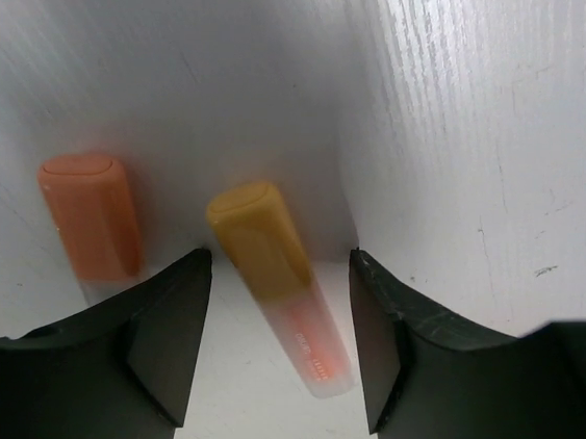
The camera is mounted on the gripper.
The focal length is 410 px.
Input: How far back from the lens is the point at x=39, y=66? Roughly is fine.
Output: 4 inches
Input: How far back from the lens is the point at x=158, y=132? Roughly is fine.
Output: 5 inches
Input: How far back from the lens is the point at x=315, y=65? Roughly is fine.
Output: 4 inches
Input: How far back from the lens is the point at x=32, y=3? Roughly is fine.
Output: 4 inches
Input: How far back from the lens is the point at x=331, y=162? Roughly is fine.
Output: 5 inches
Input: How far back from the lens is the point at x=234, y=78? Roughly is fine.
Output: 4 inches
